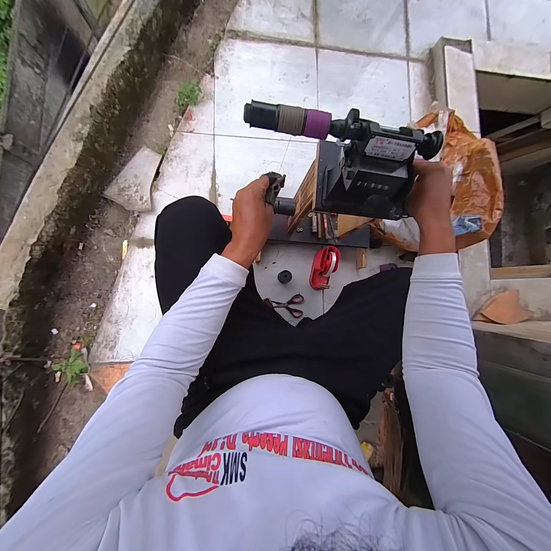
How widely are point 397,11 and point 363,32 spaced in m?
0.202

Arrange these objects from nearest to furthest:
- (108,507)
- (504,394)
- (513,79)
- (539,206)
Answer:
1. (108,507)
2. (504,394)
3. (513,79)
4. (539,206)

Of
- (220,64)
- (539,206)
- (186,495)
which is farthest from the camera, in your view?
(539,206)

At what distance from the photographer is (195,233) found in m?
0.473

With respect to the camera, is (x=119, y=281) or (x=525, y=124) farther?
(x=525, y=124)

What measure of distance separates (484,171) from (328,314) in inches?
28.08

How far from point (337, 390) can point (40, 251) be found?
0.872 metres

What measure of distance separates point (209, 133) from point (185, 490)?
3.226 ft

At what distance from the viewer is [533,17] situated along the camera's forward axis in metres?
1.117

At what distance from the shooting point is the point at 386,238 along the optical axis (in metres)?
0.849

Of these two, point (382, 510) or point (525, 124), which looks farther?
point (525, 124)

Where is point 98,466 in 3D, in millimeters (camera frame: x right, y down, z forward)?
(-164, 176, 216)

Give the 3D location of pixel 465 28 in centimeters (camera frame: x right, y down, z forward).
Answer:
(85.8, -111.3, 105.4)

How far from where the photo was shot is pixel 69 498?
0.188 m

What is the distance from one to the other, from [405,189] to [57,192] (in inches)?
35.13

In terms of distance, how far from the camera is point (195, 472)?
249 mm

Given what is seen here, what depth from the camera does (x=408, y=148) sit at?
0.335 meters

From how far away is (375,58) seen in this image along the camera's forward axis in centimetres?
98.5

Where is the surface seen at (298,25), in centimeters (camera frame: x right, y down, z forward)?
(8.9, -99.3, 92.8)

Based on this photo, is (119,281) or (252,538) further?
(119,281)

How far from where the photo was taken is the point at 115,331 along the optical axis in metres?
0.772

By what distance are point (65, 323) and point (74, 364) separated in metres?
0.146

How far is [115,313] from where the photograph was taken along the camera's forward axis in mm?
776
